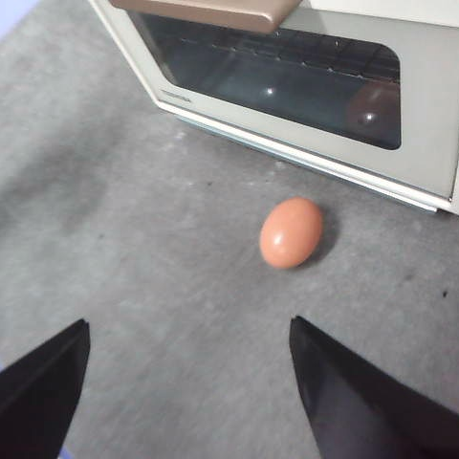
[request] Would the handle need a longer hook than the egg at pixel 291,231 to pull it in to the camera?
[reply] No.
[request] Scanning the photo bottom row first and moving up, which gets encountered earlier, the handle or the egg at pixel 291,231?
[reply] The egg.
